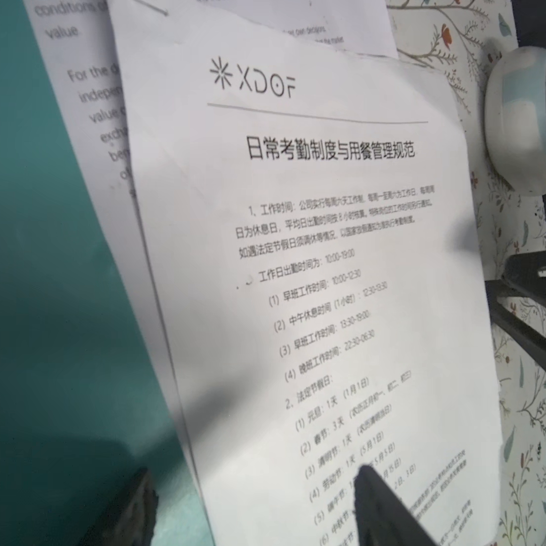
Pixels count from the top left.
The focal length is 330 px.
Prompt: How much more must the gripper move forward for its fingers to be level with the sheet at (300, 146)?
Response: About 9.2 cm.

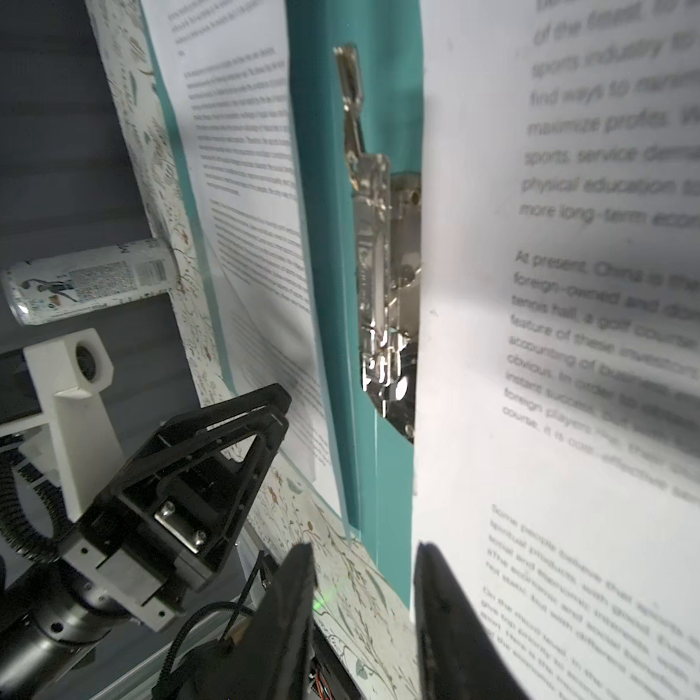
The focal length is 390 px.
Prompt: How much more must the gripper move forward for its fingers to be level with the metal clip at (387, 195)?
Response: About 5.8 cm.

